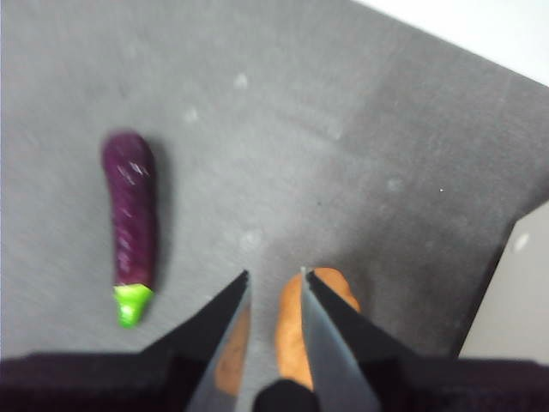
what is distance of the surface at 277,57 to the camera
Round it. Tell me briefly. Estimated at 45 centimetres.
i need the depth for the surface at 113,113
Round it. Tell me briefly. I'd say 39 centimetres.
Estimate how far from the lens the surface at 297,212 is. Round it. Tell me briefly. 36 centimetres, roughly.
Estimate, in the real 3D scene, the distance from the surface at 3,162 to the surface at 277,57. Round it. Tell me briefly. Best guess: 30 centimetres.
